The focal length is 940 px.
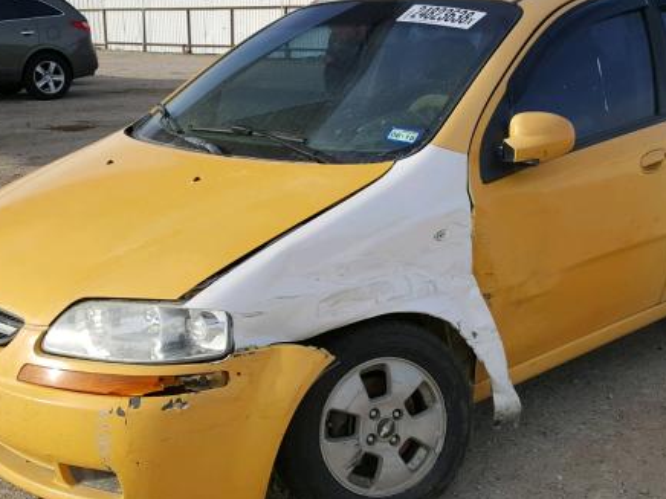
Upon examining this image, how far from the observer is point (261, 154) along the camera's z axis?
335 cm

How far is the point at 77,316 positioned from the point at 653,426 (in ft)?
7.76

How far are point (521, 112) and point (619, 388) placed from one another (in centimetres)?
151

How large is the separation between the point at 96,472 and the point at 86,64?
539 inches

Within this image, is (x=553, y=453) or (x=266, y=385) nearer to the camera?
(x=266, y=385)

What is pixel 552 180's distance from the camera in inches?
133

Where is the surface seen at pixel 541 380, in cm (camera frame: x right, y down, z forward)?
(94, 59, 424)

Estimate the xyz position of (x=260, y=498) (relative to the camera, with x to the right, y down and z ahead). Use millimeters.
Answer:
(-212, 727, 2751)

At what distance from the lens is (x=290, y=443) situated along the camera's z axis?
2.79 metres

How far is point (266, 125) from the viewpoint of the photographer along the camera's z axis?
359 cm

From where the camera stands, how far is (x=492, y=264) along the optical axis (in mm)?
3189

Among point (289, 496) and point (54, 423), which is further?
point (289, 496)

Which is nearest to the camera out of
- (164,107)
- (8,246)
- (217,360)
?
(217,360)

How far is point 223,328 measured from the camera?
258 centimetres

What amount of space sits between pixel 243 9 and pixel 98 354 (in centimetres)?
2615

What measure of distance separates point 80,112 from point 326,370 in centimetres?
1170

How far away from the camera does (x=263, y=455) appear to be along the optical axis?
269 centimetres

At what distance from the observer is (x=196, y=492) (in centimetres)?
265

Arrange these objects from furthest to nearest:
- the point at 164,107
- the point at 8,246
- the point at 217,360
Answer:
the point at 164,107 > the point at 8,246 > the point at 217,360

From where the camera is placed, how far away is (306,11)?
427 cm

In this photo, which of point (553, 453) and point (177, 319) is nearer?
point (177, 319)

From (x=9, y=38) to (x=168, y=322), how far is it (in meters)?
13.1

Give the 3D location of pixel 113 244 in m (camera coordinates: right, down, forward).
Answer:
(-0.66, -0.01, 2.86)
